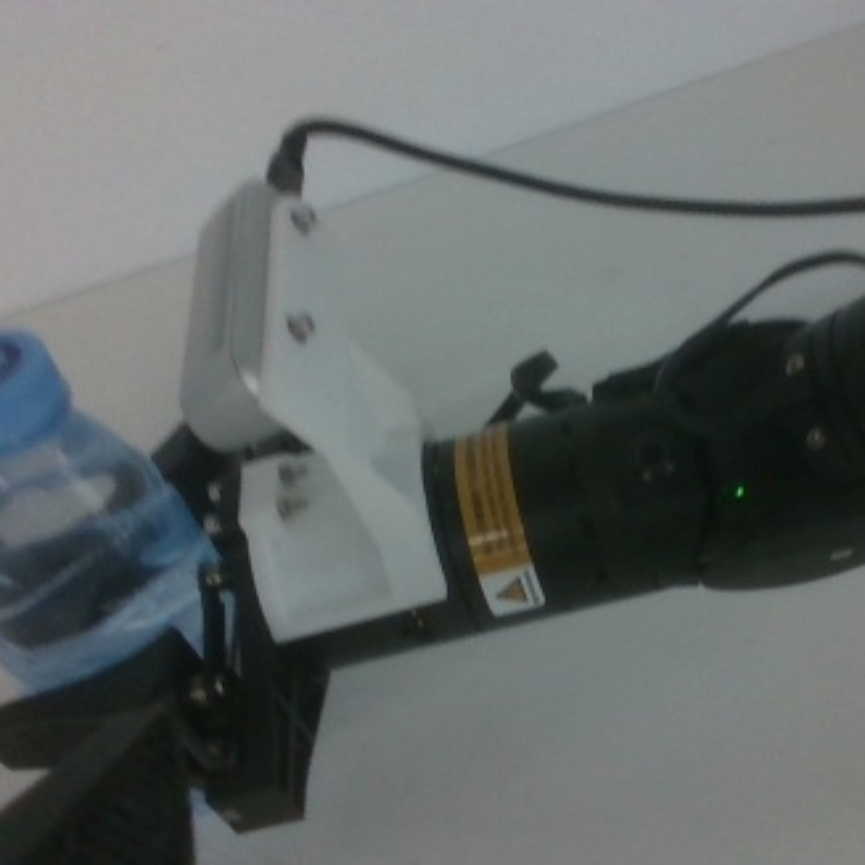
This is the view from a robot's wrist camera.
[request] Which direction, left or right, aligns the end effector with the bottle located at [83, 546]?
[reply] Left, as far as I can tell.
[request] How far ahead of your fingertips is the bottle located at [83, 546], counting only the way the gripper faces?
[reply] 0.169 meters from the fingertips.
